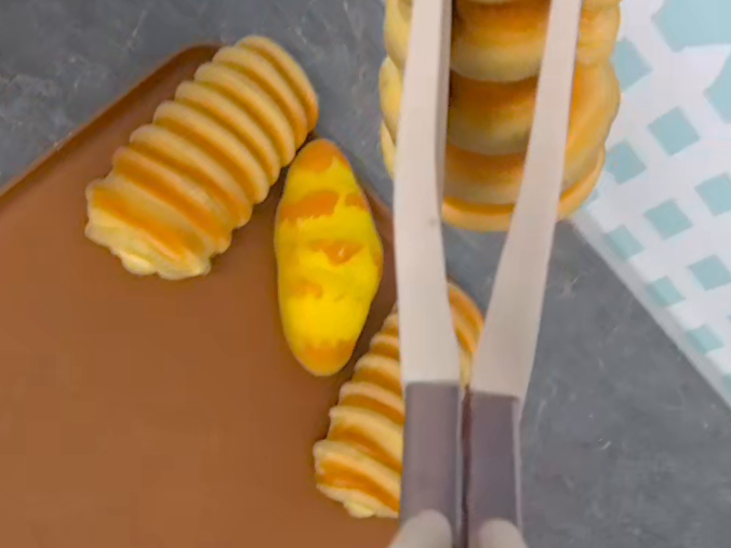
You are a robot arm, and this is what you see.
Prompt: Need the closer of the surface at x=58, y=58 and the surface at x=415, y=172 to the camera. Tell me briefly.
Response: The surface at x=415, y=172, by the look of it.

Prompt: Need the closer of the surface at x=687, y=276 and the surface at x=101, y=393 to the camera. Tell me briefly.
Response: The surface at x=101, y=393, by the look of it.

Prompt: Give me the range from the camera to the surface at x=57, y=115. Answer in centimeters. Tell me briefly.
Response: 40.6 centimeters from the camera.

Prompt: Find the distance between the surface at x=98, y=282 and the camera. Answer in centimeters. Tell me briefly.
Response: Roughly 38.5 centimeters.

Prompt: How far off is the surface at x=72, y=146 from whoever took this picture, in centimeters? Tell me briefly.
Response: Maybe 39.6 centimeters.

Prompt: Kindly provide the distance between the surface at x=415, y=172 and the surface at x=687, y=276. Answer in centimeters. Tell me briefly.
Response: Just about 55.9 centimeters.

